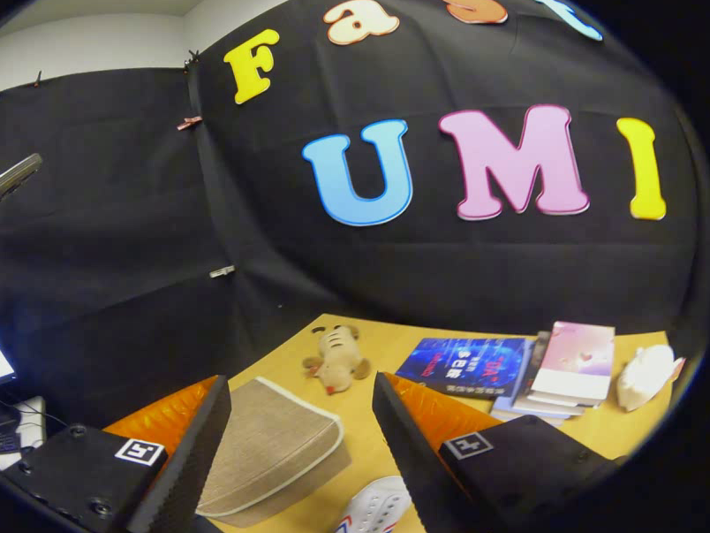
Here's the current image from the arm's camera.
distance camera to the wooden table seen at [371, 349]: 78cm
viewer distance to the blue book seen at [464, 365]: 55cm
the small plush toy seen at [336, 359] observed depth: 65cm
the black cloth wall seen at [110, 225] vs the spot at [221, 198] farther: The spot at [221, 198]
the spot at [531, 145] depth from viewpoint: 55cm
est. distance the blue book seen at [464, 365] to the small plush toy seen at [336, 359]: 30cm
